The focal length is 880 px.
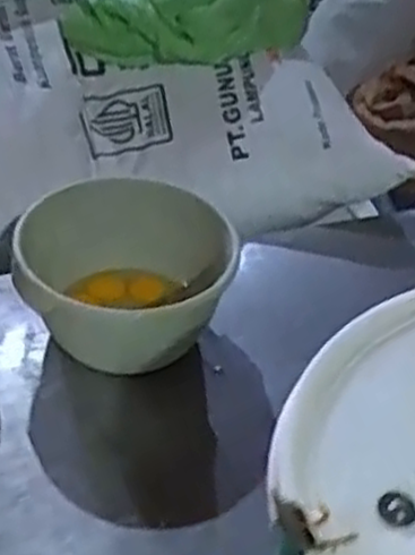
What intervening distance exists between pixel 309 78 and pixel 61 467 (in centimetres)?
57.7

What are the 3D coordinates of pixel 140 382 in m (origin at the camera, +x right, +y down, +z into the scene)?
(-0.061, 0.096, 0.801)

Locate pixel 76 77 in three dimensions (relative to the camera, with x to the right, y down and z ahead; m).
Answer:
(-0.161, -0.244, 1.084)

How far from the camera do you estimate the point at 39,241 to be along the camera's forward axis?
0.84 m

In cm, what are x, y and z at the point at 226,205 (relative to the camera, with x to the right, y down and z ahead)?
(2.3, -8.5, 104.8)

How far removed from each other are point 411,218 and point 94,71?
0.43 m

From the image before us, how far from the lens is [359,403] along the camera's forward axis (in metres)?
0.42

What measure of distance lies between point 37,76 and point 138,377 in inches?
17.88

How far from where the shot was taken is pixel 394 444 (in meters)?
0.41

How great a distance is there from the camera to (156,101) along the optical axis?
3.528 feet

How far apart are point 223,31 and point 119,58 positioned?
0.445 ft

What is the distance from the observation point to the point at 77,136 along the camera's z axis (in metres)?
1.04

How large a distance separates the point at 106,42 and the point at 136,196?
0.32m

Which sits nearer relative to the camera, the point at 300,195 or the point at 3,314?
the point at 3,314

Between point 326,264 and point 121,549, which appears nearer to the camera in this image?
point 121,549

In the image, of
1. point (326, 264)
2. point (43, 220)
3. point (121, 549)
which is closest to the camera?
point (121, 549)

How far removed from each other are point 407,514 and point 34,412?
45.1 cm

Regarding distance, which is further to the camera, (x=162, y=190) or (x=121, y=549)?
(x=162, y=190)

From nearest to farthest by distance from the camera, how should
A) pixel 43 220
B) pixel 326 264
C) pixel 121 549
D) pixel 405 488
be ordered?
pixel 405 488 → pixel 121 549 → pixel 43 220 → pixel 326 264

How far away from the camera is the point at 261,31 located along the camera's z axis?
1.10 m

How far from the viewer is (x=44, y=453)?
0.74m

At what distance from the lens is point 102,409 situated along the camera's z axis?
77.6cm

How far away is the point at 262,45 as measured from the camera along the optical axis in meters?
1.10
